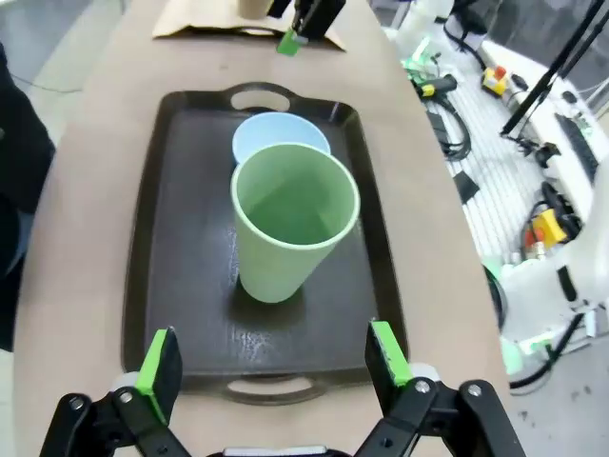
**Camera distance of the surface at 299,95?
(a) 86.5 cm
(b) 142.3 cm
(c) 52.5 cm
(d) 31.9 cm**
(c)

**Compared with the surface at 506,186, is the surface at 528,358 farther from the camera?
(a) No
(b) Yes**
(a)

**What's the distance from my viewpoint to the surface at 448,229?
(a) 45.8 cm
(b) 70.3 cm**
(a)

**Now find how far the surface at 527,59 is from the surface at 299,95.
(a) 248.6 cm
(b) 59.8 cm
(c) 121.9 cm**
(c)

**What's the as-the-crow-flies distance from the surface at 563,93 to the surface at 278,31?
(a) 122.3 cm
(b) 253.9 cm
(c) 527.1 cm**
(a)

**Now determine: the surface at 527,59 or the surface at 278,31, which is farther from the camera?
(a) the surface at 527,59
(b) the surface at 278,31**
(a)

